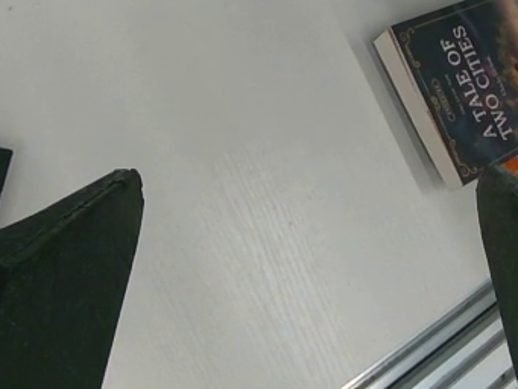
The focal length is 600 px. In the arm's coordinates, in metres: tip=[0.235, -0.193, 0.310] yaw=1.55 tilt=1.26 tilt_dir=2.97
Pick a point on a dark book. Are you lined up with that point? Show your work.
Dark book: pixel (489, 72)
Spot straight below the gripper: (134, 273)
Offset right in the picture ≈ 0.287 m
Offset up in the picture ≈ 0.180 m
Picture right, in the arm's axes = (cos(yaw), sin(yaw)) = (cos(1.55), sin(1.55)) = (0.021, 1.000)
Picture up, in the arm's axes = (-sin(yaw), cos(yaw)) = (-1.000, 0.021)
Move = offset right · picture right + offset up · picture up = 0.287 · (0.021, 1.000) + 0.180 · (-1.000, 0.021) = (-0.174, 0.291) m
New position = tip + move = (0.235, -0.193) + (-0.174, 0.291) = (0.061, 0.098) m
Distance to move = √((-0.174)² + 0.291²) = 0.339 m
Lined up (within 0.02 m)? 0.339 ≥ 0.02, so no
